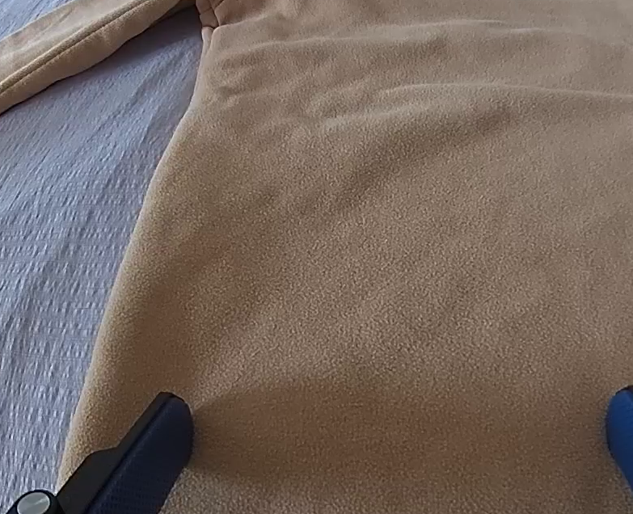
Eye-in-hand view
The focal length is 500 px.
Question: Range to the spot at <206, 279>? I need it in cm. Leave out the unit.
Answer: 13.7

Question: So how far away from us is the spot at <265, 103> in this picture? I need it in cm. Leave out the unit.
Answer: 17.8

Question: What's the depth of the spot at <192, 274> in this frame? I need it in cm. Leave out the unit.
Answer: 13.8

Question: Which is closer to the camera if you compare the spot at <290, 431> and the spot at <44, 197>?
Answer: spot at <290, 431>

Question: Give me the direct distance from the spot at <516, 375> to the spot at <290, 431>. I need it in cm. Leave out the unit.
Answer: 5.6

Question: How far away does the spot at <516, 375> sit from the point where this was shot? I need it in cm. Leave out the unit.
Answer: 11.1

Question: What's the depth to the spot at <103, 81>? I need it in cm. Leave out the unit.
Answer: 22.4

